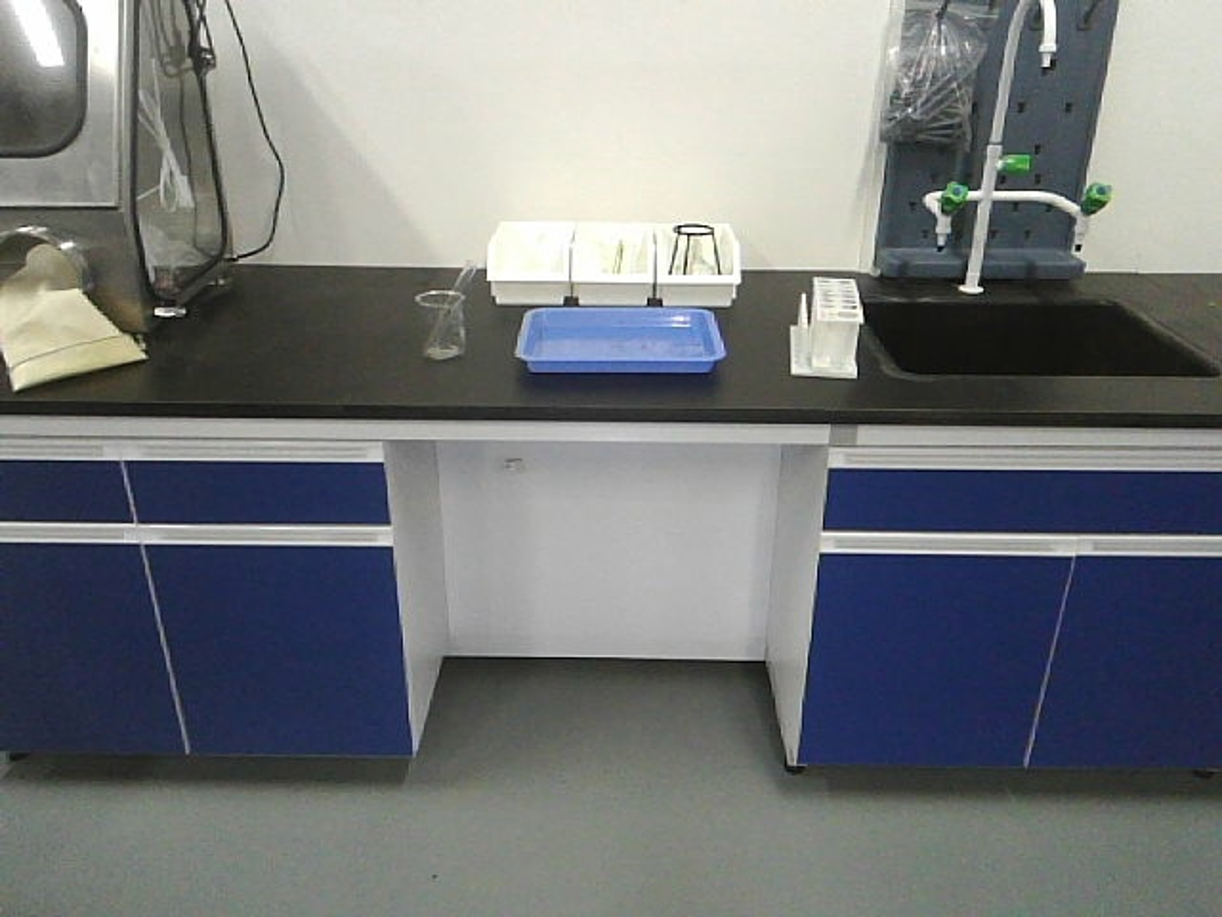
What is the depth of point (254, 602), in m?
1.56
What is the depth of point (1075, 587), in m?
1.49
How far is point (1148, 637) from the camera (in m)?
1.50
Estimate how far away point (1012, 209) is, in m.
1.87
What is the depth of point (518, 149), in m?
1.93
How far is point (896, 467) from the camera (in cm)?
140.6
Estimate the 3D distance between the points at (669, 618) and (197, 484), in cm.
94.1
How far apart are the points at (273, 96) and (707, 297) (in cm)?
97.8
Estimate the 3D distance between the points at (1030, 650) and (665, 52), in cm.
128.5
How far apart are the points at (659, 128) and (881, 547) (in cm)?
96.4
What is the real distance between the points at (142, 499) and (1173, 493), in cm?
158.2
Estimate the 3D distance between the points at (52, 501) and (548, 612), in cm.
91.8
